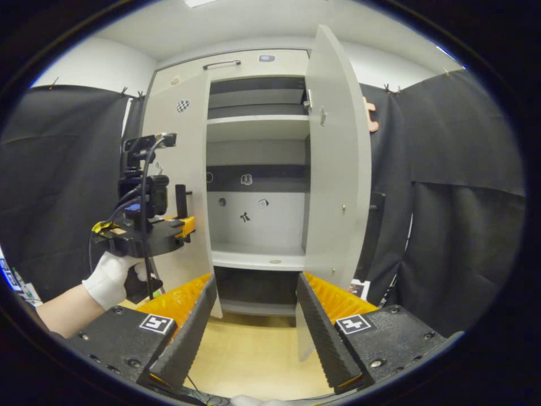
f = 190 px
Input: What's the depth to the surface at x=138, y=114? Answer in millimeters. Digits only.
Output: 775
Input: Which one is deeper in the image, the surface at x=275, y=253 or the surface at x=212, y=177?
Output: surface at x=212, y=177
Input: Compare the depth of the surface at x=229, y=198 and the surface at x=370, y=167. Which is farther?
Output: surface at x=229, y=198
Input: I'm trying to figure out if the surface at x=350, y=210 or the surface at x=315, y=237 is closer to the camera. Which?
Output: surface at x=350, y=210
